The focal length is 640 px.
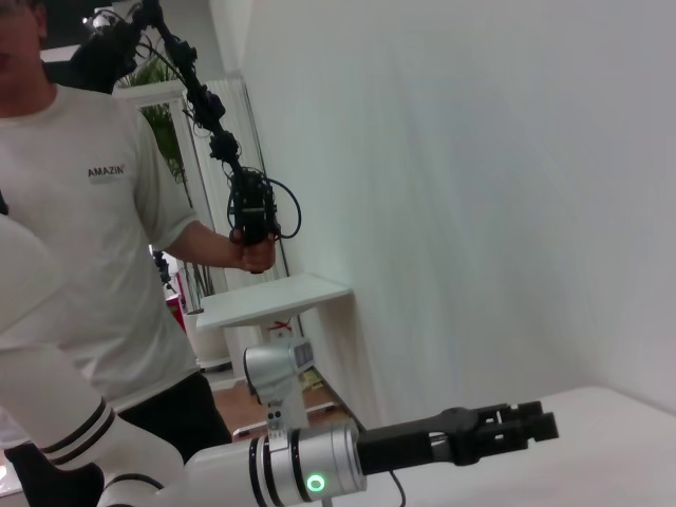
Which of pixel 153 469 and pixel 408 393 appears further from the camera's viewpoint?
pixel 408 393

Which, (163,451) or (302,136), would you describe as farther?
(302,136)

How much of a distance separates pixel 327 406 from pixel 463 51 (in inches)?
89.24

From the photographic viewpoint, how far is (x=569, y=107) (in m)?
0.80

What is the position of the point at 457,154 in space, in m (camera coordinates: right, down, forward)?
(0.198, -0.177, 1.124)

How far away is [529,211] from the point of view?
3.082 ft

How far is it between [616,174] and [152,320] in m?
0.76

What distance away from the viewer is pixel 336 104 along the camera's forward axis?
1.81 meters

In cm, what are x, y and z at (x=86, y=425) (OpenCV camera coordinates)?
(-17.7, 11.6, 44.0)

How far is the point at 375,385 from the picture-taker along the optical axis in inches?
81.60

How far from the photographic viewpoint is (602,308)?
824mm

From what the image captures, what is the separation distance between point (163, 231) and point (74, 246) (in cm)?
17.9

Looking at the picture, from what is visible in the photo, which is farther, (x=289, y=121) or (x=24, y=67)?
(x=289, y=121)

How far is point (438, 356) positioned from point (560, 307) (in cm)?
55.8

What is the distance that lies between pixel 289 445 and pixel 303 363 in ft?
0.17

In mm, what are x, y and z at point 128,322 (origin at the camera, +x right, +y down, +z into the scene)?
(-356, 111, 1054)

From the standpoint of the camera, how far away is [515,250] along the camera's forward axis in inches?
39.47

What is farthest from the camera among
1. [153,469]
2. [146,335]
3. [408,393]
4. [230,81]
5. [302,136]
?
[230,81]

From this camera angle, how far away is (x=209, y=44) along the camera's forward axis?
12.239 ft

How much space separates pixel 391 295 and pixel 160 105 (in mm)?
2560

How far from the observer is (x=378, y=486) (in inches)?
27.10

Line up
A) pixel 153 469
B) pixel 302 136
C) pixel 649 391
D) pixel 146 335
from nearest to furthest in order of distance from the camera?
1. pixel 153 469
2. pixel 649 391
3. pixel 146 335
4. pixel 302 136

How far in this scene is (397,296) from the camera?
1.64m
